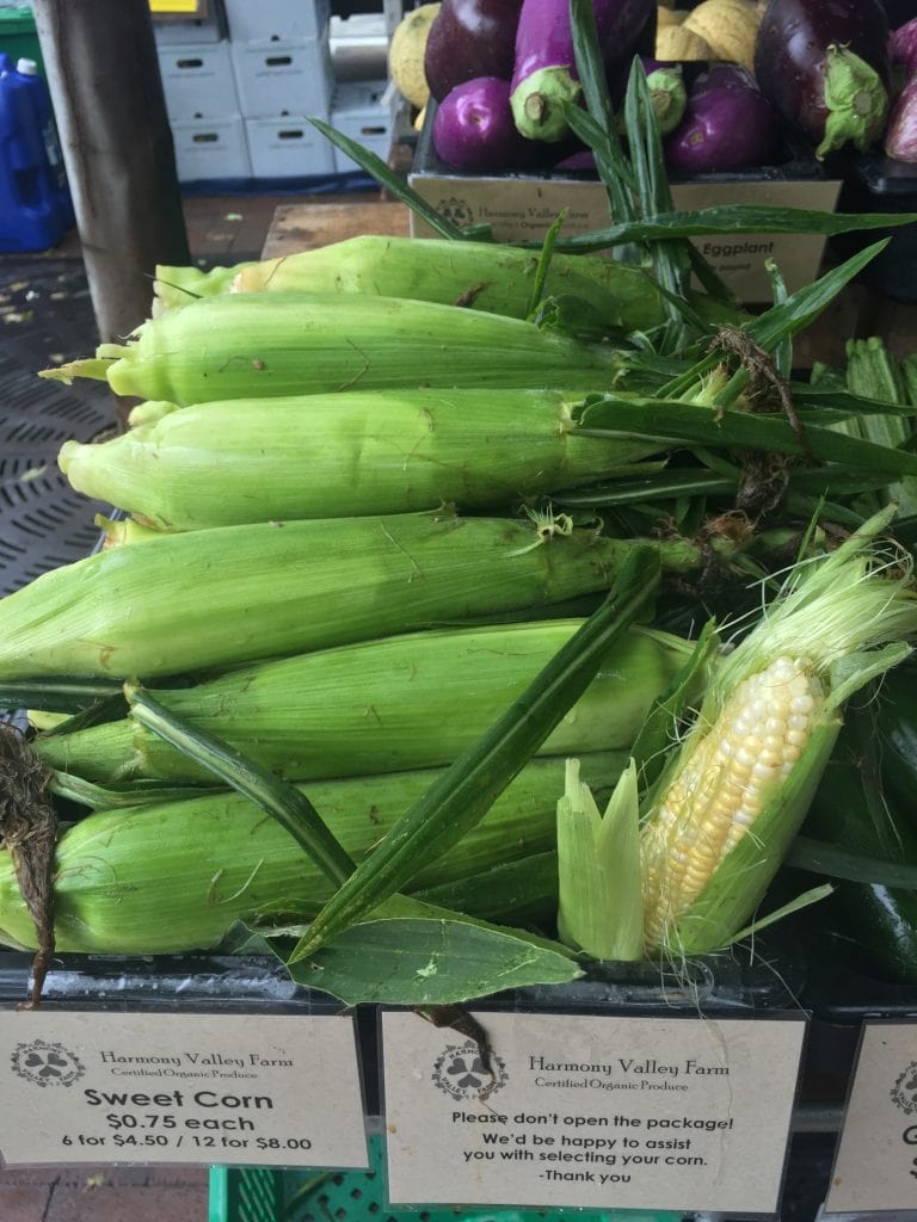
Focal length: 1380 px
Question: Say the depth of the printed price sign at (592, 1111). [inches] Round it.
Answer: Somewhere near 19 inches.

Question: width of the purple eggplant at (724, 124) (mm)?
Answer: roughly 69 millimetres

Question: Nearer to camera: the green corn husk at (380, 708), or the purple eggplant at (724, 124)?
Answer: the green corn husk

